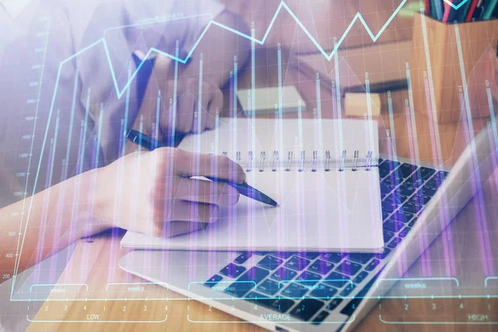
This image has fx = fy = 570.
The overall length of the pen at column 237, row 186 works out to 0.136 metres.
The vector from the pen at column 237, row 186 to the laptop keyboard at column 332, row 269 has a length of 0.095 metres.
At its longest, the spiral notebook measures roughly 0.195 metres.
